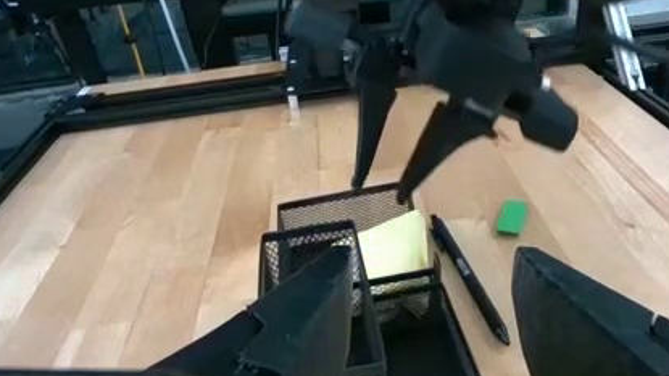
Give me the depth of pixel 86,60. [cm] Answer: Approximately 235.8 centimetres.
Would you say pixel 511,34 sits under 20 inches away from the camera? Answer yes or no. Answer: yes
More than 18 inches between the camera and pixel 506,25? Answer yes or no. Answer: no
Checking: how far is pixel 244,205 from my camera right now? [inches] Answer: Maybe 20.3 inches.
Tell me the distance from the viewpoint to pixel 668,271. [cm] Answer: Somewhere near 35.8 centimetres.
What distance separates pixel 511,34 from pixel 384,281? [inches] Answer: Estimated: 6.5 inches.
